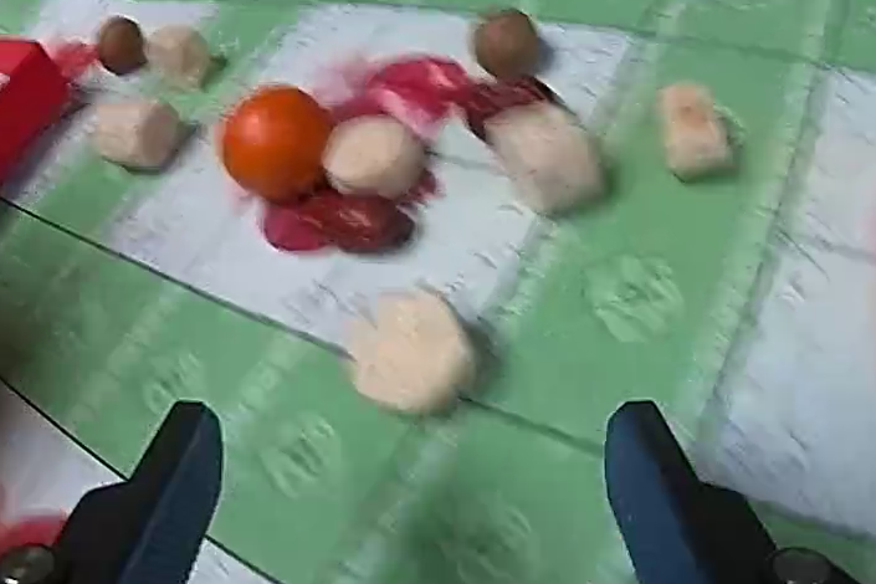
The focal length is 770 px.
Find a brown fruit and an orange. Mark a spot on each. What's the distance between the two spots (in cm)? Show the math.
Brown fruit: pixel (123, 49), depth ~ 31.2 cm
Orange: pixel (276, 133), depth ~ 21.3 cm
Gap in the image plane ~ 10.1 cm
Depth gap = 31.2 - 21.3 = 9.9 cm
Distance = sqrt(gap in the image plane**2 + depth gap**2) = sqrt(10.1**2 + 9.9**2) = 14.1 cm
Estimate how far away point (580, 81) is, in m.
0.227
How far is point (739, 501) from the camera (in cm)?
8.7
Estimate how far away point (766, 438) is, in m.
0.142
